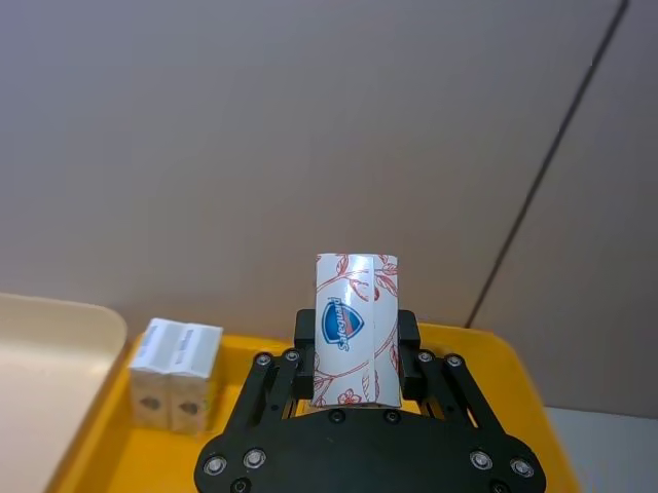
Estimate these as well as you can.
Looking at this photo, what's the depth of the spot at pixel (243, 150)?
a. 0.174 m b. 0.328 m c. 0.619 m
Answer: b. 0.328 m
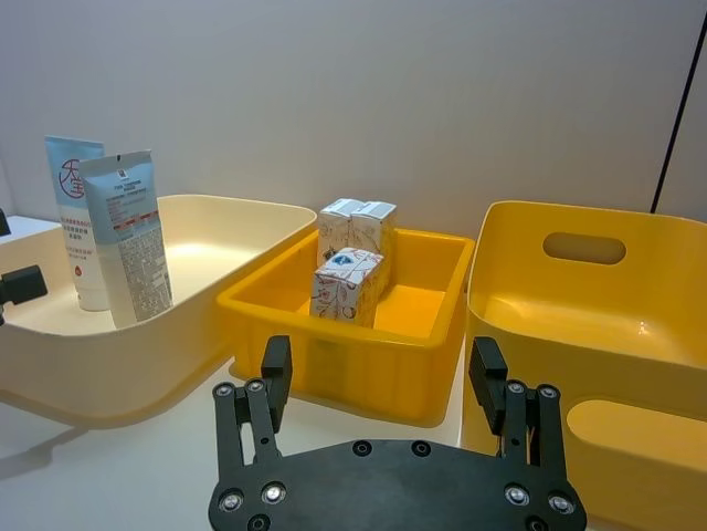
Looking at this photo, what's the depth of the spot at pixel (408, 233)?
a. 0.509 m b. 0.314 m
Answer: a. 0.509 m
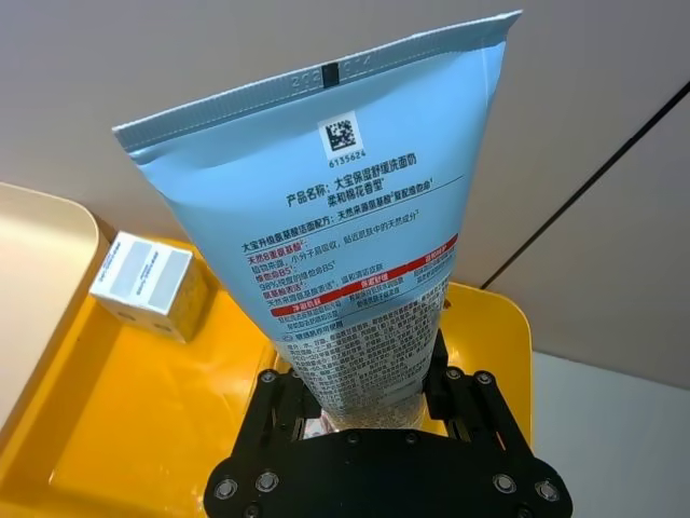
Looking at this photo, what's the depth of the spot at pixel (85, 248)?
a. 0.124 m b. 0.241 m c. 0.469 m d. 0.913 m
Answer: c. 0.469 m
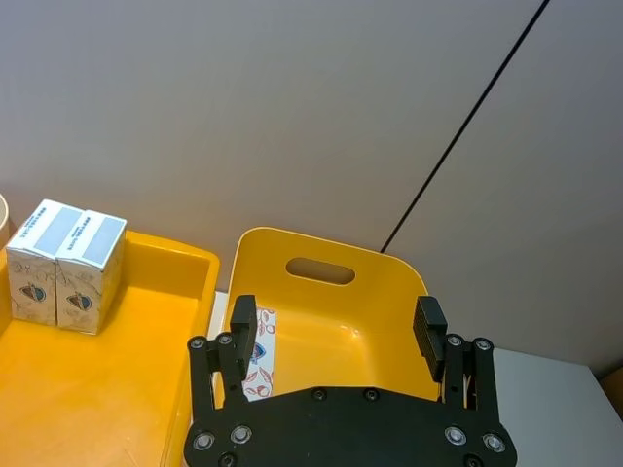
Looking at this photo, what's the depth of the spot at pixel (196, 124)?
a. 0.069 m b. 0.149 m c. 0.319 m d. 0.032 m
Answer: c. 0.319 m
